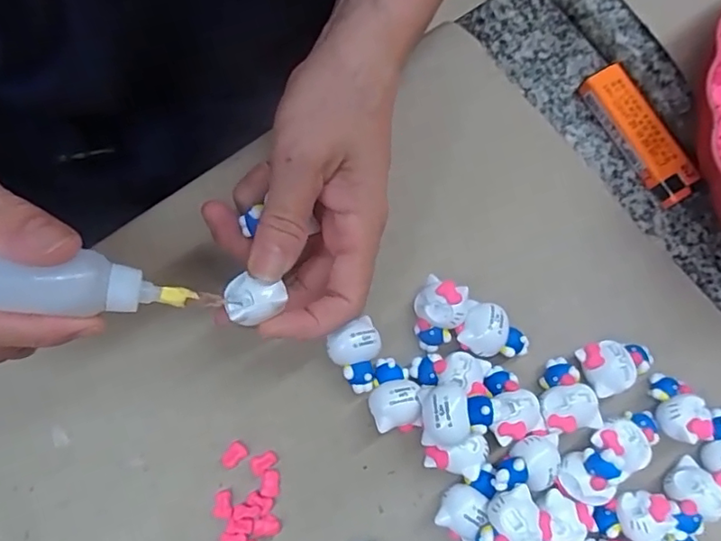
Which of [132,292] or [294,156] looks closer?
[132,292]

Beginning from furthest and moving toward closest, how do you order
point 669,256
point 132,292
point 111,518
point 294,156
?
point 669,256, point 111,518, point 294,156, point 132,292

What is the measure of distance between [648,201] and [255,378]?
0.225 metres

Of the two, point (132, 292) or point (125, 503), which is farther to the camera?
point (125, 503)

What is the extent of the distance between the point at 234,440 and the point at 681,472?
0.207 m

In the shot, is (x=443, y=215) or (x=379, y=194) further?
(x=443, y=215)

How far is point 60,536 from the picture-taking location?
24.6cm

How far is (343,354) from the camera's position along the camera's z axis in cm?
25.8

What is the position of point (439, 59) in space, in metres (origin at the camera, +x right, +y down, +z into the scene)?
(0.043, -0.115, 0.318)

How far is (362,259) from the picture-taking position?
0.239 m

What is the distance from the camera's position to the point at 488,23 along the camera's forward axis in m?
0.329

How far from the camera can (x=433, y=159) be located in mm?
303

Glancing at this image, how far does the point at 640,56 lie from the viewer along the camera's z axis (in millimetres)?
325

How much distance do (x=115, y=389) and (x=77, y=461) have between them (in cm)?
3.7

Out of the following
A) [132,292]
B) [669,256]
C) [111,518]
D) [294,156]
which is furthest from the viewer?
[669,256]

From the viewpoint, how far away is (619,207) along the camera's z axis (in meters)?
0.301

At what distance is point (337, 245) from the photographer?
244 millimetres

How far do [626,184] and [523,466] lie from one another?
0.536 feet

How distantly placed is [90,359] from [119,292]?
0.084 m

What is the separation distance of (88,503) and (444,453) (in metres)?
0.167

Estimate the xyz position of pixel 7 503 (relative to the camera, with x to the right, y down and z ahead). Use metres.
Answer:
(-0.163, 0.108, 0.248)

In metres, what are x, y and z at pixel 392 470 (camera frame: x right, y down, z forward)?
(0.015, 0.096, 0.260)

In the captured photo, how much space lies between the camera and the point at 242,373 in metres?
0.267
